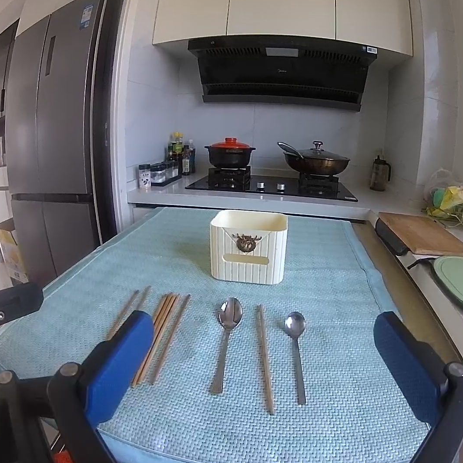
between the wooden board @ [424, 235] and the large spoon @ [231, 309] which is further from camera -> wooden board
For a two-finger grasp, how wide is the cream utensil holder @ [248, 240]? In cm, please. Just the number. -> 15.7
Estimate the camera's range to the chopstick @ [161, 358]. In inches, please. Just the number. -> 13.6
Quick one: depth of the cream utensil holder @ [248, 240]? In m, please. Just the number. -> 0.533
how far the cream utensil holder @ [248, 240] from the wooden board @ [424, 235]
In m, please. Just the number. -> 0.514
